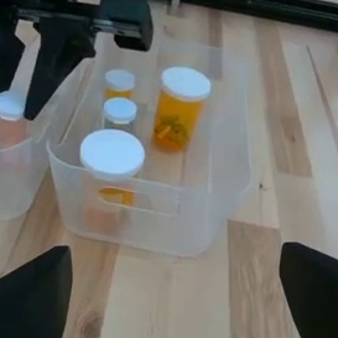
From the camera's viewpoint, the farther of the small bottle at column 6, row 109 and point column 308, row 92 is point column 308, row 92.
Point column 327, row 233 is farther from the camera than point column 1, row 286 by 28.5 centimetres.
The camera is separated from point column 301, row 46 by 62.8 centimetres.
From the look of it, point column 25, row 197 is 29.9 centimetres from the camera.
The distance separating the small bottle at column 6, row 109 and point column 21, row 102 is roughly 1.3 centimetres.
From point column 308, row 92 to point column 25, row 197 it is 38.9 centimetres.
Point column 14, row 321 is at a depth of 6.7 centimetres.
The depth at point column 21, row 102 is 30.6 centimetres.
